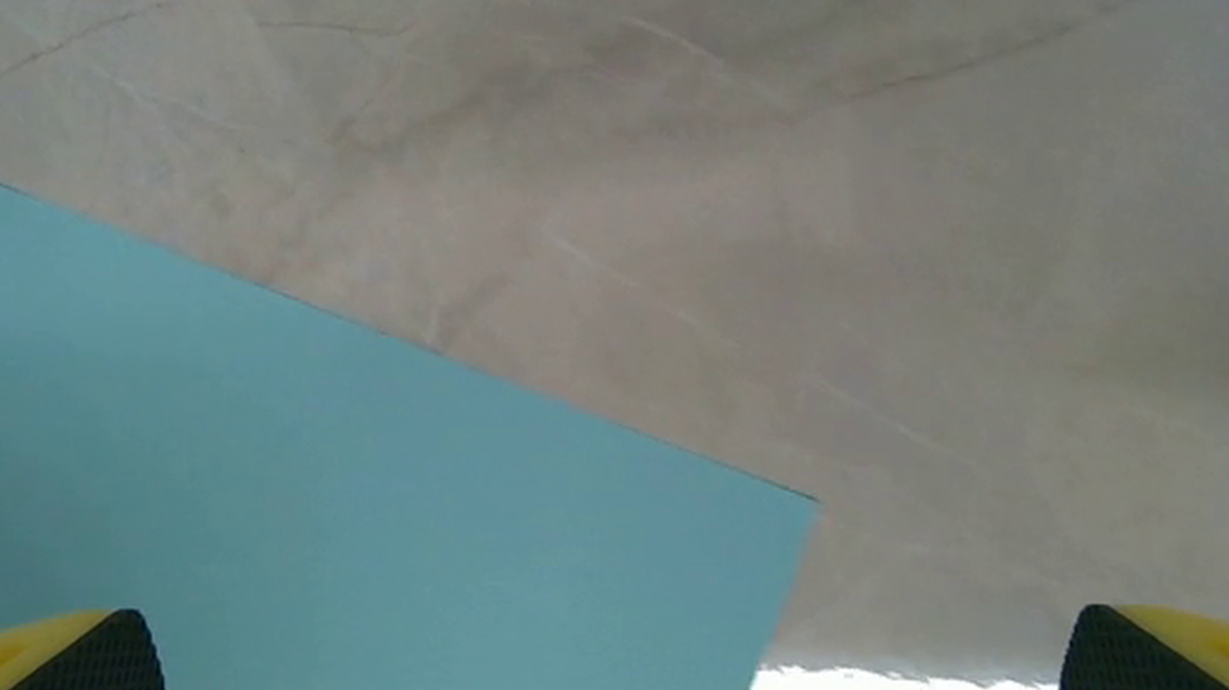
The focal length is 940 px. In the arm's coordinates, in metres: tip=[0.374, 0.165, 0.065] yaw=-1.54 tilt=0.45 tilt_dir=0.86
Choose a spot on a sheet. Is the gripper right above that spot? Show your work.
Sheet: at (322, 562)
Where the gripper would land: (724, 481)
Gap right in the picture ≈ -0.075 m
Gap up in the picture ≈ -0.024 m
Picture right, in the arm's axes = (cos(yaw), sin(yaw)) = (cos(-1.54), sin(-1.54)) = (0.031, -1.000)
Picture up, in the arm's axes = (-sin(yaw), cos(yaw)) = (1.000, 0.031)
Move = gap right × picture right + gap up × picture up = -0.075 × (0.031, -1.000) + (-0.024) × (1.000, 0.031) = (-0.026, 0.074) m
Goal = tip + move = (0.374, 0.165) + (-0.026, 0.074) = (0.348, 0.239) m
Length of the move = √((-0.026)² + 0.074²) = 0.078 m
Lined up (within 0.02 m)? 0.078 ≥ 0.02, so no
